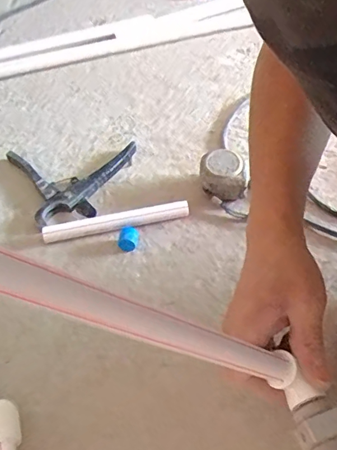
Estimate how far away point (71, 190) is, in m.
0.618
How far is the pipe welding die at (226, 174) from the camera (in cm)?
59.2
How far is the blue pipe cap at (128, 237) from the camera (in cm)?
54.5
